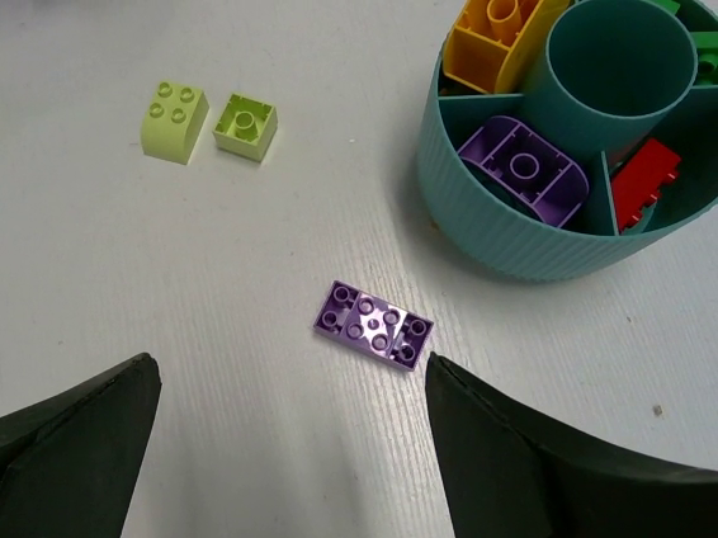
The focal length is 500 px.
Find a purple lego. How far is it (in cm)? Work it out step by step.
Location: (355, 317)
Endpoints: (324, 304), (421, 347)
Size in the image = sqrt((421 - 324)^2 + (347 - 304)^2) = 106 px
Actual size: about 6.3 cm
Depth = focal length * actual size / size in the image = 500 * 6.3 / 106 = 29.7 cm
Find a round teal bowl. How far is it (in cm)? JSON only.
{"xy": [547, 250], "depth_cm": 23.7}
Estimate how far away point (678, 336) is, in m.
0.30
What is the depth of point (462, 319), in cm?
30.7
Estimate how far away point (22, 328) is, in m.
0.32
